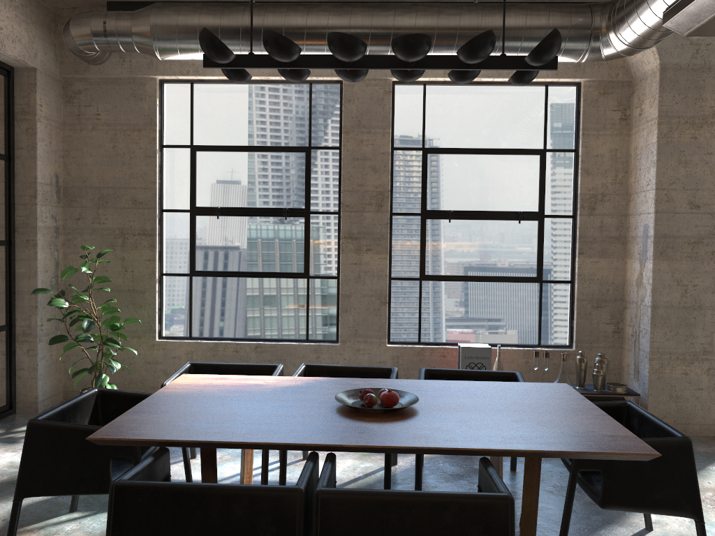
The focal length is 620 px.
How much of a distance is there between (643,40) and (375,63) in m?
2.72

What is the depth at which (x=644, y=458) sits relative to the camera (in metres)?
2.56

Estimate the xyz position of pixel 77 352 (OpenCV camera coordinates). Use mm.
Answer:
(-2739, 831, 6065)

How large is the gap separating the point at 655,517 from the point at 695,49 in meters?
3.74

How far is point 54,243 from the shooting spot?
5.89 m

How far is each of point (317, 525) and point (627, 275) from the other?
4.59 metres

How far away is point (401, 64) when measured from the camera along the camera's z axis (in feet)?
10.4

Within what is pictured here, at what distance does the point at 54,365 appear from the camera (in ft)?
19.4

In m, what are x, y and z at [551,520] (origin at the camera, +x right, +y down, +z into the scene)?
(1.13, 1.48, 3.61)

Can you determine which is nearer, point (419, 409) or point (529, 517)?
point (529, 517)

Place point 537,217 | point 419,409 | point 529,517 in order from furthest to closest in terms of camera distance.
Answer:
point 537,217 → point 419,409 → point 529,517

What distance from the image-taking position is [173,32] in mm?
5182

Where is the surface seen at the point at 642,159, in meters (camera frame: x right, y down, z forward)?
(2.53, -0.96, 5.50)

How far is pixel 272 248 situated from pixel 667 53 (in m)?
3.86

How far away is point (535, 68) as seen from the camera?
10.3 ft

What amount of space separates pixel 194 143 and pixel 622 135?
4068mm

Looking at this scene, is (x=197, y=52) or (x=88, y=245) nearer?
(x=197, y=52)

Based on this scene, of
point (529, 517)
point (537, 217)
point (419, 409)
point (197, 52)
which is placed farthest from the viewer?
point (537, 217)

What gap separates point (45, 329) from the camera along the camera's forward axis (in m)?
5.75

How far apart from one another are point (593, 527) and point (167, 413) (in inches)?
97.0

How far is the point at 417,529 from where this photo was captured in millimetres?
2138

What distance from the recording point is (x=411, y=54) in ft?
9.59
